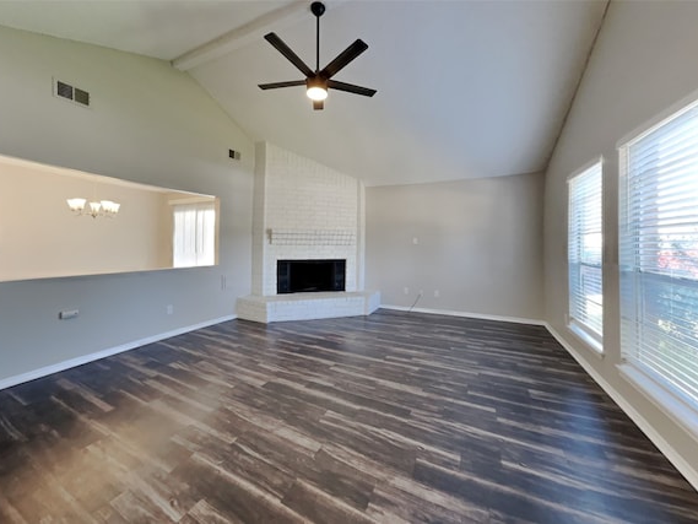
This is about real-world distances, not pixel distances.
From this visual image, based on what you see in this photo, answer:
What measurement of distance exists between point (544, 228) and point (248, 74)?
4.86 m

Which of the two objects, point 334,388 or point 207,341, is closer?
point 334,388

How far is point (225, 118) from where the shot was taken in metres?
4.44

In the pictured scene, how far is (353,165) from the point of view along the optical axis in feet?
17.2

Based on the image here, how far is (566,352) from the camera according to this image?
3.54 metres

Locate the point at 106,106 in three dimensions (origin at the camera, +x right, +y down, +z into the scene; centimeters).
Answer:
(-261, -167, 296)

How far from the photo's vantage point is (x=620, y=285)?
7.99 feet

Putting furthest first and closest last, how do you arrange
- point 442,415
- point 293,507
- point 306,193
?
point 306,193 > point 442,415 > point 293,507

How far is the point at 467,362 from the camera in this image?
319 cm

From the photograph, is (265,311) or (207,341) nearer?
(207,341)

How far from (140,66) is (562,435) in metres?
5.33

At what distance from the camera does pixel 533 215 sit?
4818 millimetres

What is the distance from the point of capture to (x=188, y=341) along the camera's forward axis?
361 cm

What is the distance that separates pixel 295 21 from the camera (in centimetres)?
285

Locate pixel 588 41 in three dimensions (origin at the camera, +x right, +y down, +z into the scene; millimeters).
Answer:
(2170, -2015, 2740)

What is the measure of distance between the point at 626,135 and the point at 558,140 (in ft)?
6.26

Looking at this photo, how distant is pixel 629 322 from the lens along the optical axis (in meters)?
2.33

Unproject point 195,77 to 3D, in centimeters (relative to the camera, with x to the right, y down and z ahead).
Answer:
(-214, -255, 389)

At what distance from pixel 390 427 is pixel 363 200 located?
4643 mm

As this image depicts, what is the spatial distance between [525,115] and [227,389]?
442cm

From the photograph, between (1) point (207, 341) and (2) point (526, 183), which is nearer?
(1) point (207, 341)

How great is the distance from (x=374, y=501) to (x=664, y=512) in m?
1.36

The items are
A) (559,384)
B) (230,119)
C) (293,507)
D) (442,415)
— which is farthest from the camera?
(230,119)
